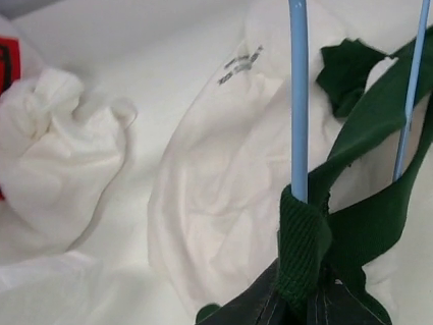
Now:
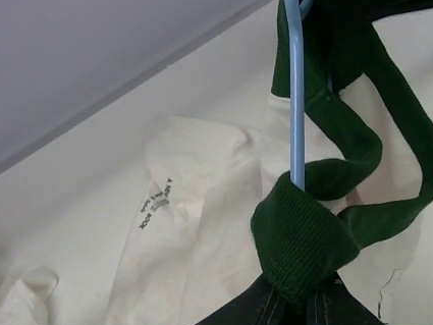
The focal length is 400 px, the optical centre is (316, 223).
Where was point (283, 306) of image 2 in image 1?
on the gripper
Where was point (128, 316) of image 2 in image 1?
[197, 164]
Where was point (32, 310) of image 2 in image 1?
[115, 136]
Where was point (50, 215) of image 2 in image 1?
[134, 49]
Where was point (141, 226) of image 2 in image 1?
[219, 81]
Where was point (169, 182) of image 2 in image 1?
[259, 50]
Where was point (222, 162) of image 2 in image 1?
[310, 43]
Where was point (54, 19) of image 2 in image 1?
out of view
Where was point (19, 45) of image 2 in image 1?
out of view
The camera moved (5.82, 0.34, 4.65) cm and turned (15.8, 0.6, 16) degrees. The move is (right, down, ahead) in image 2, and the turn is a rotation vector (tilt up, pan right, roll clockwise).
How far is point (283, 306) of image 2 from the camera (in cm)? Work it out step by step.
Same point in image 1: it moves with the camera, so can't triangulate
Depth ≈ 10.1 cm
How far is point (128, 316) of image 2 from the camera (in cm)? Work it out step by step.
Same point in image 1: (197, 164)
Lens distortion: small
Corrected for the turn = (197, 164) rotated by (-15.8, -0.6, -16) degrees = (195, 310)
Disparity in x = 195 − 128 = 67 px
Pixels from centre = 195 − 316 = -121 px
Depth = (focal length × move right − pixels from centre × move ahead) ÷ disparity = (400 × 5.82 − (-121) × 4.65) ÷ 67 = (2328 − (-562.65)) ÷ 67 = 2890.65 ÷ 67 = 43.1 cm
